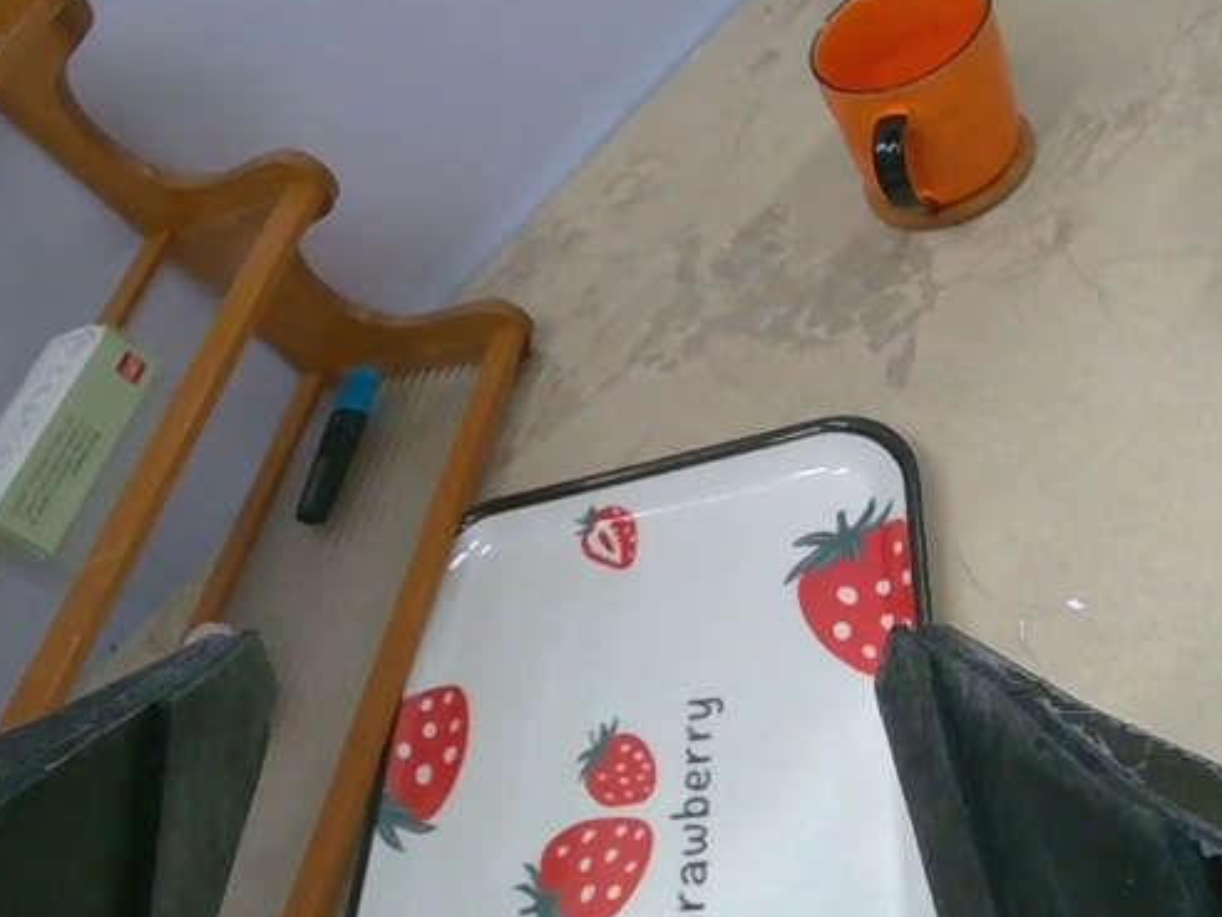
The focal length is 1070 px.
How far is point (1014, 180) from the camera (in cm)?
53.6
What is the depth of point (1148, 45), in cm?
55.0
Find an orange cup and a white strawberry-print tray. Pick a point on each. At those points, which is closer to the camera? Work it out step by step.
Orange cup: at (940, 137), depth ≈ 50.2 cm
White strawberry-print tray: at (647, 890), depth ≈ 42.1 cm
Compare the depths: 42.1 < 50.2
Closer to the camera: white strawberry-print tray
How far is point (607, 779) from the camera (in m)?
0.46
